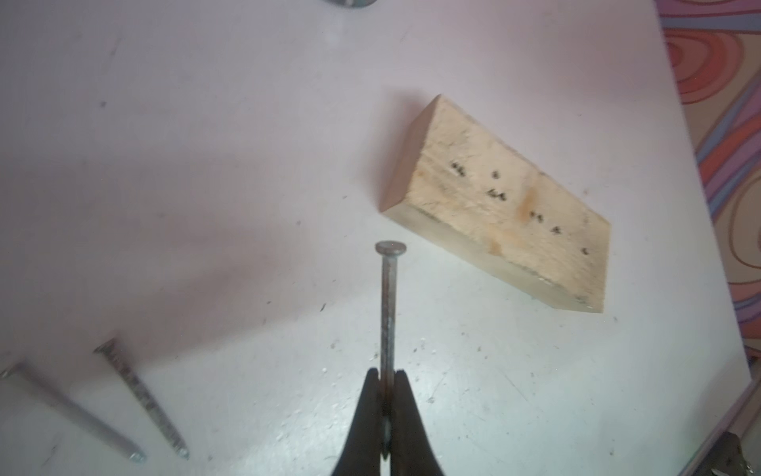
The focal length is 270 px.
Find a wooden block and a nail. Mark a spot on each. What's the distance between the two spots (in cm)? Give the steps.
Wooden block: at (469, 194), depth ≈ 18.1 cm
Nail: at (107, 349), depth ≈ 12.8 cm
Offset across the image ≈ 20.8 cm
Depth offset = 18.1 - 12.8 = 5.3 cm
Distance = √(offset across the image² + depth offset²) = √(20.8² + 5.3²) = 21.5 cm
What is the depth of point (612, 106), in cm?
35.0
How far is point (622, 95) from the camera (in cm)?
36.5
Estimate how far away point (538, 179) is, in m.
0.211
